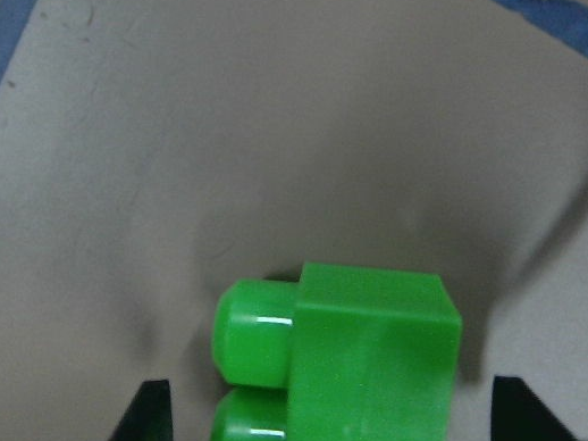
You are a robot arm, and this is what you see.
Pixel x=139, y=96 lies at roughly 143 mm from the camera.
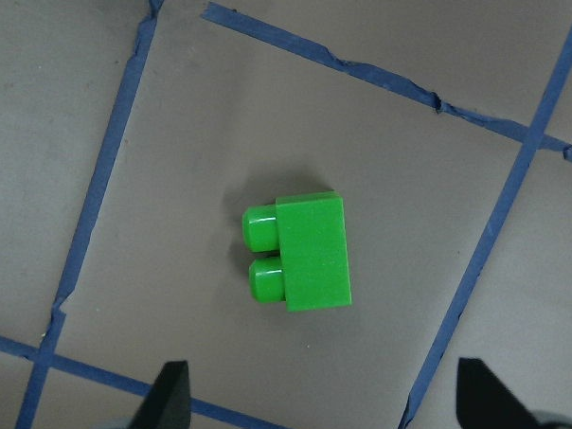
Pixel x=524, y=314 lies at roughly 285 mm from the camera.
